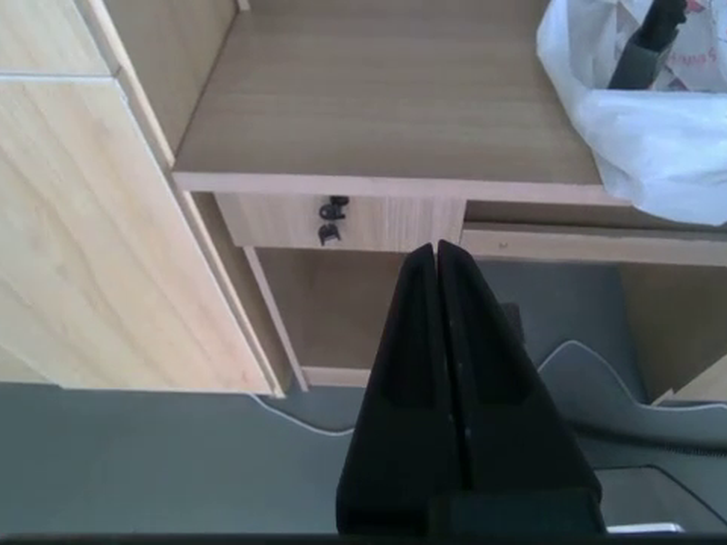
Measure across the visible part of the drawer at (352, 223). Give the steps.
Actual size ≈ 29.8 cm
Opposite edges: (224, 220), (460, 226)
Size in the image = √((460 − 224)² + (226 − 220)²) = 236 px
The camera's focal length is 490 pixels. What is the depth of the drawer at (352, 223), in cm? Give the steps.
Depth = focal length × actual size / size in the image = 490 × 29.8 / 236 = 61.9 cm
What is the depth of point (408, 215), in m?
0.601
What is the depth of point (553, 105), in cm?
60.6
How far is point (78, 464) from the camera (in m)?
1.068
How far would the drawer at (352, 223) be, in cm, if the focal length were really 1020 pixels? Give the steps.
Depth = focal length × actual size / size in the image = 1020 × 29.8 / 236 = 128.8 cm
